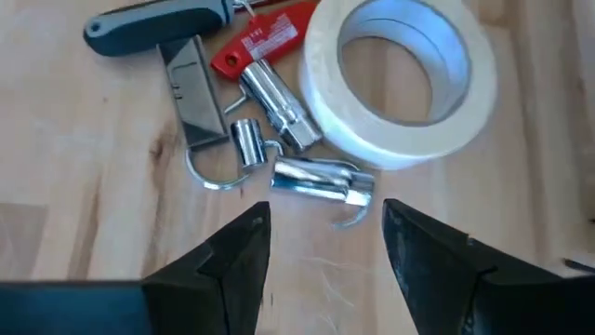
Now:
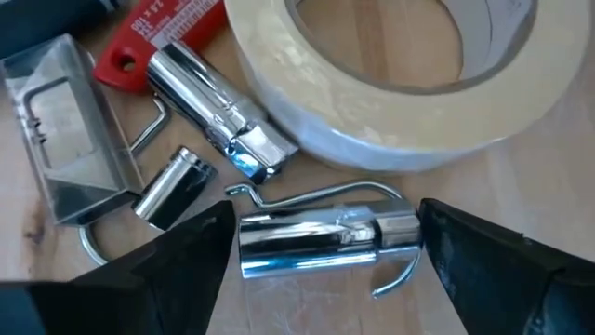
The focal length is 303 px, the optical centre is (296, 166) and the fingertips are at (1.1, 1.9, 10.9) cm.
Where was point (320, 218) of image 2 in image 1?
[321, 168]
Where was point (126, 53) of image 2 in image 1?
[234, 55]
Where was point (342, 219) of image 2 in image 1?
[332, 173]
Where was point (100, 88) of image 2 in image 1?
[211, 72]
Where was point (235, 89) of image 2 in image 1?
[291, 93]
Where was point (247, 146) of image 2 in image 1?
[293, 132]
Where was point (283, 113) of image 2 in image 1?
[318, 113]
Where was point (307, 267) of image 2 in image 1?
[306, 193]
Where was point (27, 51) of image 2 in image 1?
[173, 42]
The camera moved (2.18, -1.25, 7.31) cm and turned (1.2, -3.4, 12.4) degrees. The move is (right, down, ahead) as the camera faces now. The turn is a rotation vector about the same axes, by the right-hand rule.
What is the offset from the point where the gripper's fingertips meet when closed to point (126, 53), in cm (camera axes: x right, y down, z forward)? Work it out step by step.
Match in image 1: (234, 55)
Lens distortion: small
With the camera's turn undone = (234, 55) rotated by (-1.2, 3.4, -12.4) degrees = (232, 77)
Disparity in x = 232 − 126 = 106 px
Pixels from centre = 232 − 296 = -64 px
Depth = (focal length × move right − pixels from centre × move ahead) ÷ disparity = (303 × 2.18 − (-64) × 7.31) ÷ 106 = (660.54 − (-467.84)) ÷ 106 = 1128.38 ÷ 106 = 10.6 cm
Right of the camera = (x − centre x) × depth ÷ focal length = (126 − 296) × 10.6 ÷ 303 = -5.9 cm
Down from the camera = (y − centre y) × depth ÷ focal length = (53 − 166) × 10.6 ÷ 303 = -4.0 cm
Offset = (right, down, depth) − fingertips = (-5.9, -4.0, 10.6) − (1.1, 1.9, 10.9) = (-7.0, -5.9, -0.3) cm
Is that point where the fingertips would close? no
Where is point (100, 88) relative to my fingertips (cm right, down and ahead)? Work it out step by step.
Match in image 1: (211, 72)
Lens distortion: small
With the camera's turn undone = (211, 72) rotated by (-1.2, 3.4, -12.4) degrees = (213, 98)
Disparity in x = 213 − 100 = 113 px
Pixels from centre = 213 − 296 = -83 px
Depth = (focal length × move right − pixels from centre × move ahead) ÷ disparity = (303 × 2.18 − (-83) × 7.31) ÷ 113 = (660.54 − (-606.73)) ÷ 113 = 1267.27 ÷ 113 = 11.2 cm
Right of the camera = (x − centre x) × depth ÷ focal length = (100 − 296) × 11.2 ÷ 303 = -7.2 cm
Down from the camera = (y − centre y) × depth ÷ focal length = (88 − 166) × 11.2 ÷ 303 = -2.9 cm
Offset = (right, down, depth) − fingertips = (-7.2, -2.9, 11.2) − (1.1, 1.9, 10.9) = (-8.3, -4.8, 0.3) cm
Is that point where the fingertips would close? no
